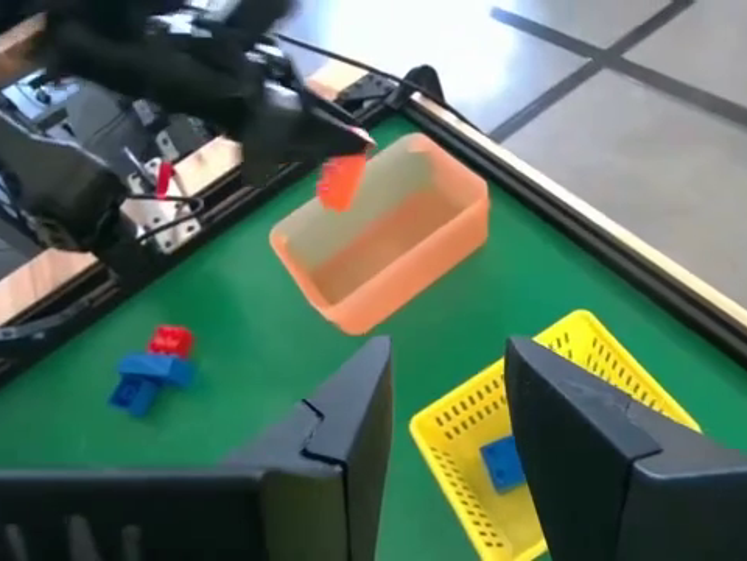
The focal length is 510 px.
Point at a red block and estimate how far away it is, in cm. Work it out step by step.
Location: (171, 342)
Edges: (153, 337), (191, 343)
Size in the image = √((191 − 153)² + (343 − 337)²) = 38 px
Physical size ≈ 3.9 cm
Distance = focal length × physical size ÷ size in the image = 510 × 3.9 ÷ 38 = 52.3 cm
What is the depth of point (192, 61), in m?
0.318
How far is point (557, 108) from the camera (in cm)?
192.0
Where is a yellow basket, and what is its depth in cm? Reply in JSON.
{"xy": [462, 423], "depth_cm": 38.2}
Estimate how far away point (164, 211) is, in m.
0.628
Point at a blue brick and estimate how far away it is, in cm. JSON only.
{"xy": [137, 390], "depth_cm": 49.1}
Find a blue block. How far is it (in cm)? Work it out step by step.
Location: (500, 454)
Edges: (495, 441), (512, 488)
Size in the image = √((512 − 495)² + (488 − 441)²) = 50 px
Physical size ≈ 3.3 cm
Distance = focal length × physical size ÷ size in the image = 510 × 3.3 ÷ 50 = 33.7 cm
